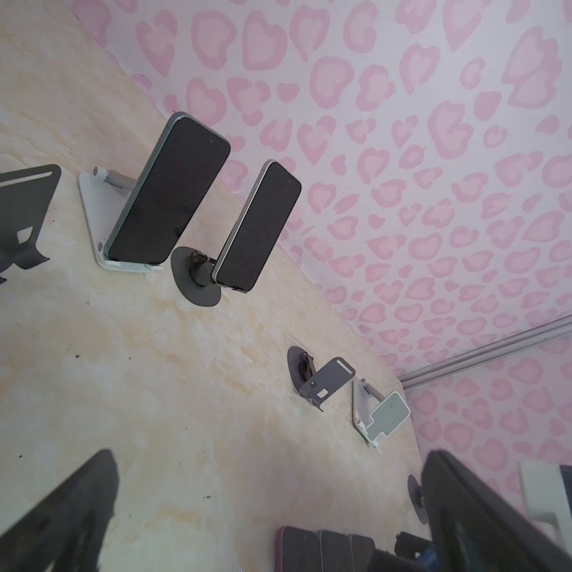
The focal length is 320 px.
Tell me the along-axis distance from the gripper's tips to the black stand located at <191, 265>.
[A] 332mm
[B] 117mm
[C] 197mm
[A]
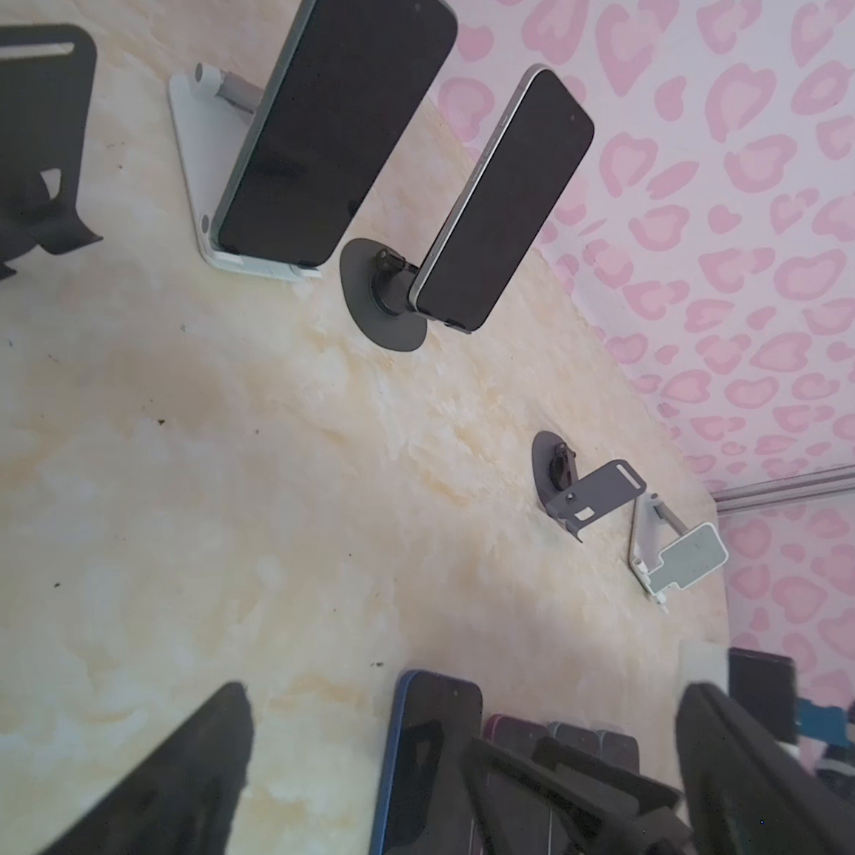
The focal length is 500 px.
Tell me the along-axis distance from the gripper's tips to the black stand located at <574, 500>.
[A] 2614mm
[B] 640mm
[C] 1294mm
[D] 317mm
[D]
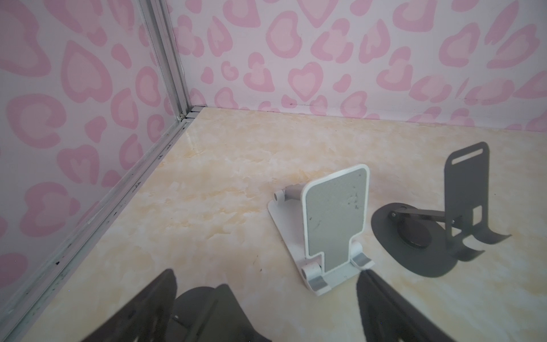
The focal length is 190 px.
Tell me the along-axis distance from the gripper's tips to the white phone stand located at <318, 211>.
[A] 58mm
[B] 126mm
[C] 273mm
[A]
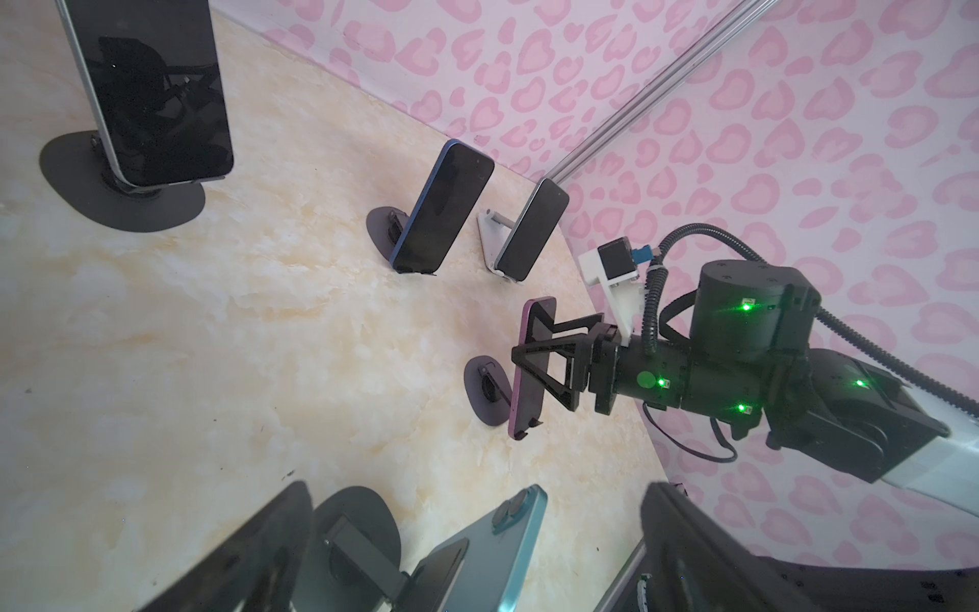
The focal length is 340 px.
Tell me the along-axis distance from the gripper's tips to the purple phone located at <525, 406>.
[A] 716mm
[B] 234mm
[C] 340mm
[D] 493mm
[B]
